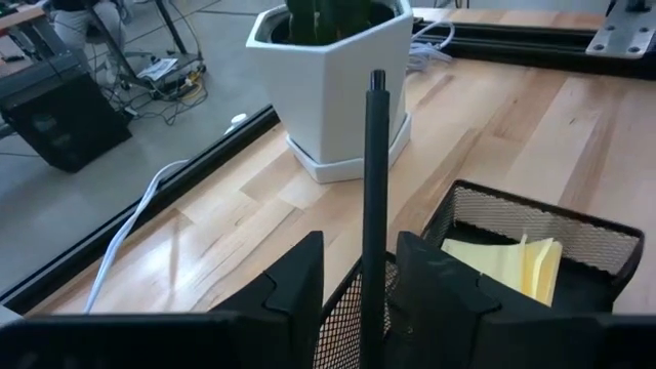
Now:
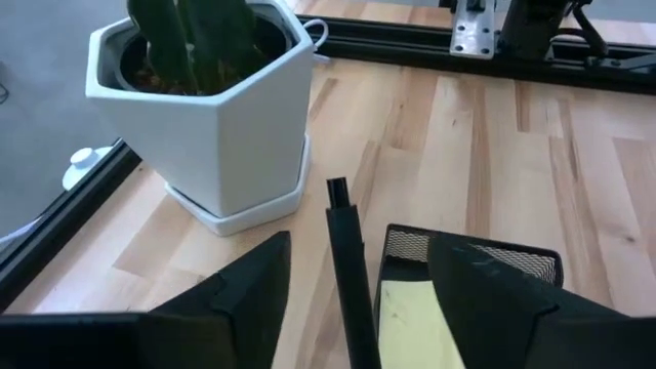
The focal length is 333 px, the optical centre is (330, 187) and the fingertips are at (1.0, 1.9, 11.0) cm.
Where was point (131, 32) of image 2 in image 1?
[283, 15]
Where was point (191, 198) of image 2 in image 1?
[302, 147]
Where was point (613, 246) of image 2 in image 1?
out of view
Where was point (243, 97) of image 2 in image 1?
[346, 49]
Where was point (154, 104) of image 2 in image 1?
[284, 51]
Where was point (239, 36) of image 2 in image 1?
[356, 10]
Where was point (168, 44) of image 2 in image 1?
[303, 13]
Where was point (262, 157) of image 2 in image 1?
[359, 112]
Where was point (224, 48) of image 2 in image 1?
[343, 19]
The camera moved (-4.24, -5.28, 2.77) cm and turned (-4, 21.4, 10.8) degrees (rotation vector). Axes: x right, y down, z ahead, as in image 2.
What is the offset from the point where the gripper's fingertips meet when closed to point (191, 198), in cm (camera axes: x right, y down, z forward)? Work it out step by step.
Same point in image 1: (302, 147)
Lens distortion: small
With the camera's turn undone = (302, 147) rotated by (4, -21.4, -10.8) degrees = (155, 137)
Disparity in y = 137 - 198 = -61 px
Pixels from centre = 137 - 187 = -50 px
Depth = (focal length · move down - pixels from centre · move ahead) / disparity = (333 · (-5.28) - (-50) · 2.77) / (-61) = (-1758.24 - (-138.5)) / (-61) = -1619.74 / (-61) = 26.6 cm
Right of the camera = (x - centre x) · depth / focal length = (191 - 330) · 26.6 / 333 = -11.1 cm
Down from the camera = (y - centre y) · depth / focal length = (198 - 187) · 26.6 / 333 = 0.9 cm
From the fingertips = (right, down, depth) - fingertips = (-11.1, 0.9, 26.6) - (1.0, 1.9, 11.0) = (-12.1, -1.0, 15.6) cm
Between the fingers? no
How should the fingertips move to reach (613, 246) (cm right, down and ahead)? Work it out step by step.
Same point in image 1: out of view, so can't triangulate
Depth by eye ≈ 24.9 cm
Right of the camera ≈ 21.4 cm
Down from the camera ≈ 4.5 cm
From the fingertips = (right, down, depth) - fingertips = (21.4, 4.5, 24.9) - (1.0, 1.9, 11.0) = (20.4, 2.6, 13.9) cm
Between the fingers? no
